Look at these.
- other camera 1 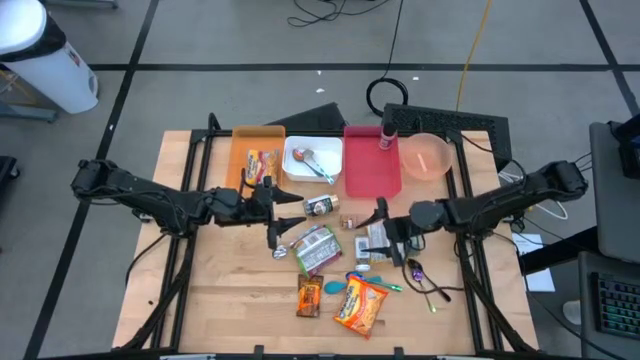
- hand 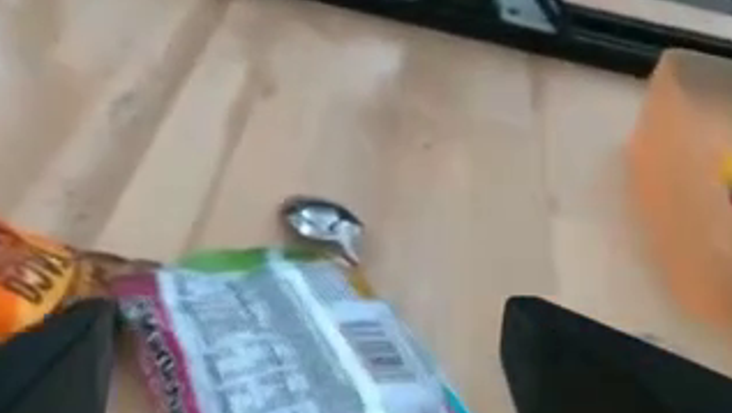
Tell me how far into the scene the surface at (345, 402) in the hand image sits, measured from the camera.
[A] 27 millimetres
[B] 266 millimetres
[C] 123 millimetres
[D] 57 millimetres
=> [B]
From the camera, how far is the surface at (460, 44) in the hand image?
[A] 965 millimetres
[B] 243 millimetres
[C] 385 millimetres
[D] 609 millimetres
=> [D]
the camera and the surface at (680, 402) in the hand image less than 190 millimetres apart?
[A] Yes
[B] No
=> [A]
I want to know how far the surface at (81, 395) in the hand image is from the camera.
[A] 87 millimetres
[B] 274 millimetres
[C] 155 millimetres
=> [A]
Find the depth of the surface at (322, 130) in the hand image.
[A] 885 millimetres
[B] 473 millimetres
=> [B]
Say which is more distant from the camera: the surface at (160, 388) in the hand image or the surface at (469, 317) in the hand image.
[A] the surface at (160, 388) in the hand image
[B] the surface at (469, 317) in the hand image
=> [B]
